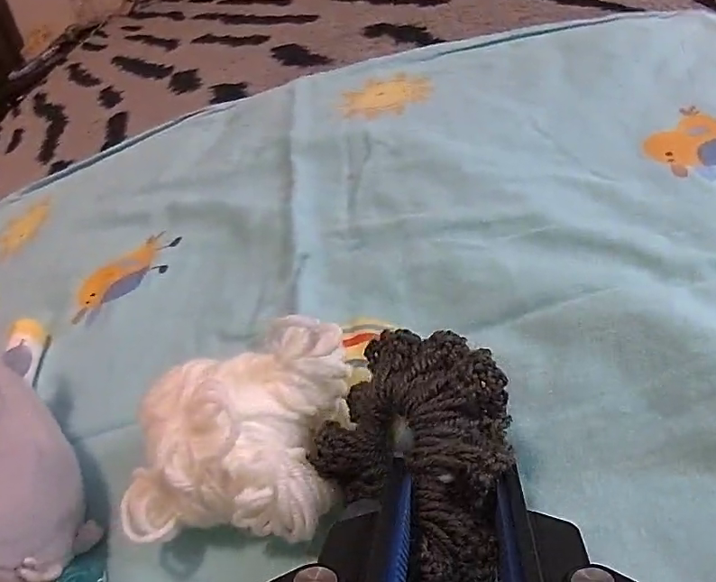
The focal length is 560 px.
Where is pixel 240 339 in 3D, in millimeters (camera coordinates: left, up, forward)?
(43, -17, 200)

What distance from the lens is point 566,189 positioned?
0.676 ft

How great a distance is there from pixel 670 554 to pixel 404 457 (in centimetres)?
6.4

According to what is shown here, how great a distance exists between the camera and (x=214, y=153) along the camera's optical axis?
1.100 feet

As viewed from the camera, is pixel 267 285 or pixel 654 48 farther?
pixel 654 48

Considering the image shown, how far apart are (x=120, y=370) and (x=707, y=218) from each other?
23.6 cm

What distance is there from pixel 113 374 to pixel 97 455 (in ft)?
0.130

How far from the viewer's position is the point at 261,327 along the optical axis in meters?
0.200

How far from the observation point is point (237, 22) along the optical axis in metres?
0.686

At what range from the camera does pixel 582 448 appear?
4.98 inches

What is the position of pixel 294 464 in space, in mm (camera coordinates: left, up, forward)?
(16, -41, 128)

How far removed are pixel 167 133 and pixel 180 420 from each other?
0.323 metres

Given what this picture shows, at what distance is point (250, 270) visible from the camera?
23.0 centimetres

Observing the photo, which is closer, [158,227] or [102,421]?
[102,421]

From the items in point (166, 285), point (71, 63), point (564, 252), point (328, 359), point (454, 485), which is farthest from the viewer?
point (71, 63)

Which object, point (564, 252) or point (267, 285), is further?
point (267, 285)

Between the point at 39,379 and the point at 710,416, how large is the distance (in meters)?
0.266

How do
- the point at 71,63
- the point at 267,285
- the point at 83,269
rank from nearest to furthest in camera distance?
the point at 267,285 → the point at 83,269 → the point at 71,63

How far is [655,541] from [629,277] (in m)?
0.088

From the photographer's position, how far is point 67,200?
0.380m

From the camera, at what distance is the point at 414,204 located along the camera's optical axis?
22.4 cm

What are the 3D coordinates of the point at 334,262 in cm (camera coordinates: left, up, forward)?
(0.9, 1.1, 21.2)

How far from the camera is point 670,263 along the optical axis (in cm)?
16.2
